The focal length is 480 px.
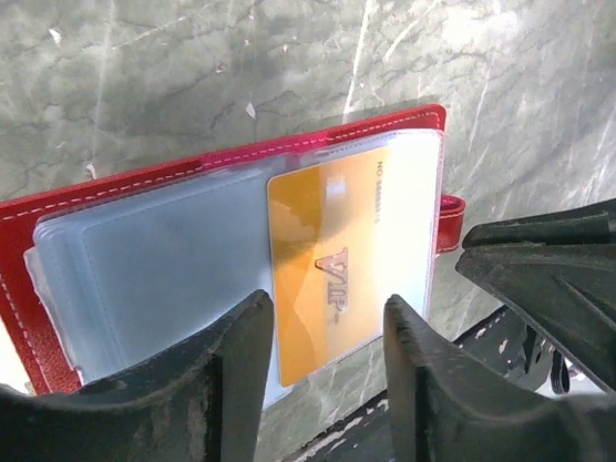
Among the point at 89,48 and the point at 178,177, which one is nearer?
the point at 89,48

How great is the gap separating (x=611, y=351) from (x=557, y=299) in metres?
0.030

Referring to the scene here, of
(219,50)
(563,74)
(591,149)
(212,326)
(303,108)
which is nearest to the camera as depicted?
(212,326)

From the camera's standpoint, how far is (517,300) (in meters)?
0.180

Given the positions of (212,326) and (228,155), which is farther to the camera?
(228,155)

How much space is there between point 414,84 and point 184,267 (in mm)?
108

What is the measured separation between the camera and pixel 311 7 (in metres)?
0.144

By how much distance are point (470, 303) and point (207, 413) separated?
224 mm

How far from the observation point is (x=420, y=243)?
20.1 cm

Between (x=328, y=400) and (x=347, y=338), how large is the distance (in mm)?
46

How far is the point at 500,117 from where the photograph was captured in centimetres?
21.9

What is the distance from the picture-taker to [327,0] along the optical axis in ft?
0.480

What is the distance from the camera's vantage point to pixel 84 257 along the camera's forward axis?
124mm

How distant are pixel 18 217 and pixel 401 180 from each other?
0.123 meters

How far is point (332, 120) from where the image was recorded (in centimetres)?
16.4

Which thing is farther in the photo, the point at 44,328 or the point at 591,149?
the point at 591,149

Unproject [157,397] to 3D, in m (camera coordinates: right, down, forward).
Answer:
(-0.022, 0.024, 0.070)

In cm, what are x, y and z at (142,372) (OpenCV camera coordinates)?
(-2.9, 2.5, 8.7)

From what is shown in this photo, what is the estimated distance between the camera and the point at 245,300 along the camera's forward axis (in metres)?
0.134

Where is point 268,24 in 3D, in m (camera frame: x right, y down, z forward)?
(-0.011, -0.059, 0.139)

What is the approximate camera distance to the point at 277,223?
15.7cm

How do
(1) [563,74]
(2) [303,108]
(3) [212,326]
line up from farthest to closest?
(1) [563,74], (2) [303,108], (3) [212,326]

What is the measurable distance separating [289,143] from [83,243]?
0.068m
